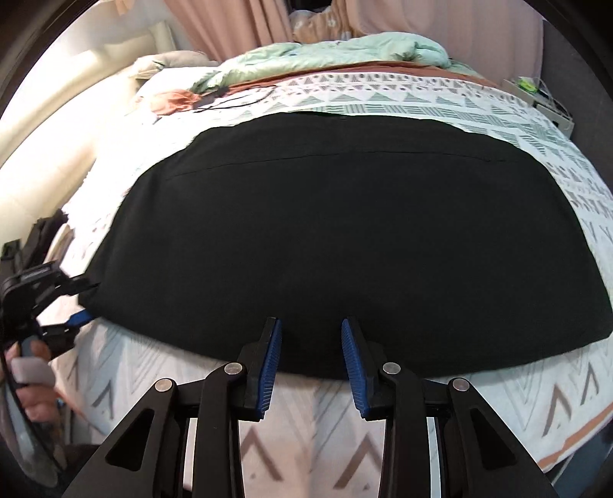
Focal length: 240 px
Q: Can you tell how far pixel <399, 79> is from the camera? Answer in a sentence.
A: Pixel <399, 79> sits about 555 mm away.
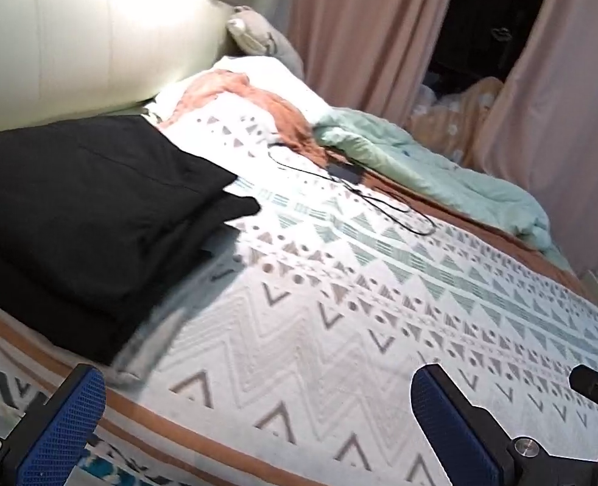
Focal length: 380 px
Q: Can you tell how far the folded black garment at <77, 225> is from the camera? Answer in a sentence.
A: The folded black garment at <77, 225> sits about 257 mm away.
